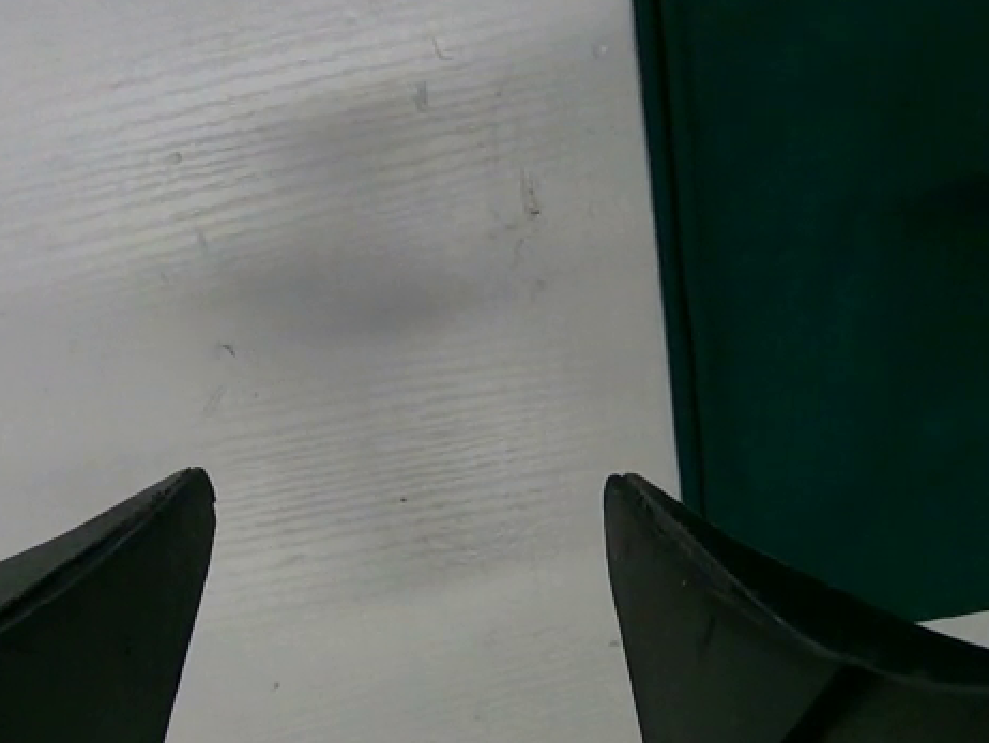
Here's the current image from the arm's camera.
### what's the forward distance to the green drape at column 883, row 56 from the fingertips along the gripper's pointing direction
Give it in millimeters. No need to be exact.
about 148 millimetres

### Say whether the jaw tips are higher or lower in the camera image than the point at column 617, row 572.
higher

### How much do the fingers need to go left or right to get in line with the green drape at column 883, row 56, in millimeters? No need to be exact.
right by 133 millimetres

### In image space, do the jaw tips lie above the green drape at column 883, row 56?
no

